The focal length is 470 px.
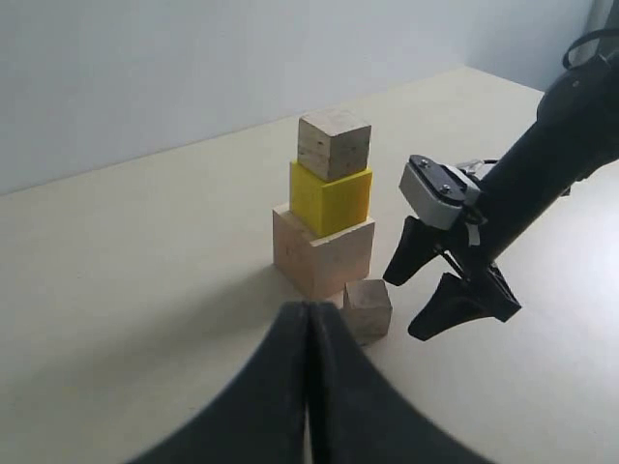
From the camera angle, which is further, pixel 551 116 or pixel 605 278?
pixel 605 278

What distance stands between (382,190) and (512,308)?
0.340 metres

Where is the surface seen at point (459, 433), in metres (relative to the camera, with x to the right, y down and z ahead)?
(0.124, 0.182, 0.393)

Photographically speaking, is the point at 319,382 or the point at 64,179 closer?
the point at 319,382

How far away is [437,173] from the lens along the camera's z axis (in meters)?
0.395

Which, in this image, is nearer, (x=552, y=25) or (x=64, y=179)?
(x=64, y=179)

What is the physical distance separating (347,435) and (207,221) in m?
0.576

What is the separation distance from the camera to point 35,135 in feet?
2.134

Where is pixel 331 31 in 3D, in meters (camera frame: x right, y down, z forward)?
(0.042, -0.322, 0.859)

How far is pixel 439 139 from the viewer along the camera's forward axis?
832mm

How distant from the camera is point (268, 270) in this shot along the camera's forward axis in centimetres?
55.0

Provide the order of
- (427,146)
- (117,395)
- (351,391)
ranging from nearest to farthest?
1. (351,391)
2. (117,395)
3. (427,146)

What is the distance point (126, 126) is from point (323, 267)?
413mm

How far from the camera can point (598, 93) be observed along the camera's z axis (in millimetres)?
314

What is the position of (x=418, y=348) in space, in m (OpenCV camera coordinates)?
(0.107, 0.134, 0.462)

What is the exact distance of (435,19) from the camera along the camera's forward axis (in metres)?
1.001

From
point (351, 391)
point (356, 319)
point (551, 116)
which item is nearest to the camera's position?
point (351, 391)

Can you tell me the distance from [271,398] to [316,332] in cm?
2.6

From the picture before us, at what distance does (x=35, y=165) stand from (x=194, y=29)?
11.75 inches

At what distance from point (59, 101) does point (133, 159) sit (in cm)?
13.9

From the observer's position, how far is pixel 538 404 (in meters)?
0.415

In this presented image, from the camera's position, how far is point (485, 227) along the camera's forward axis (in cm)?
37.7

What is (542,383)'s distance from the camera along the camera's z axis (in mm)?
434
